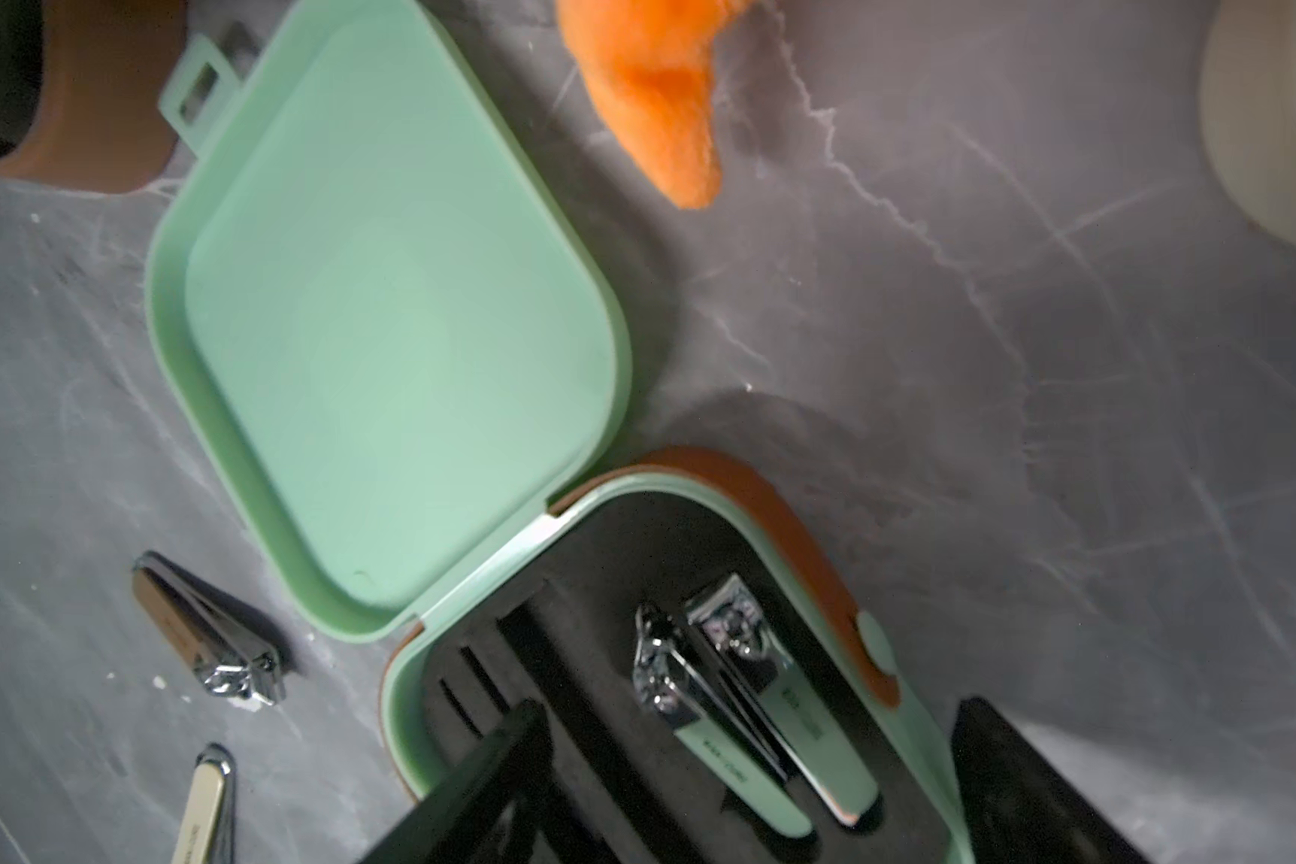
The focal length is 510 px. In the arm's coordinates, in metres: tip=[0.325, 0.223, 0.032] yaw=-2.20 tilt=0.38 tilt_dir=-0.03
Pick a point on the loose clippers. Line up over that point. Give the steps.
Loose clippers: at (202, 634)
Spot straight below the gripper: (733, 713)
Offset right in the image ≈ -0.156 m
Offset up in the image ≈ -0.007 m, after correcting for the viewing angle (in raw pixels, the point is above the landing spot)
Image right, in the arm's axes = (cos(yaw), sin(yaw)) = (cos(-2.20), sin(-2.20)) = (-0.589, -0.808)
Image up, in the arm's axes = (-sin(yaw), cos(yaw)) = (0.808, -0.589)
Move = offset right × image right + offset up × image up = -0.156 × (-0.589, -0.808) + (-0.007) × (0.808, -0.589) = (0.086, 0.130) m
Goal = tip + move = (0.325, 0.223) + (0.086, 0.130) = (0.411, 0.353) m
Distance to move = √(0.086² + 0.130²) = 0.156 m
Lined up to begin with (within 0.02 m)? 0.156 ≥ 0.02, so no
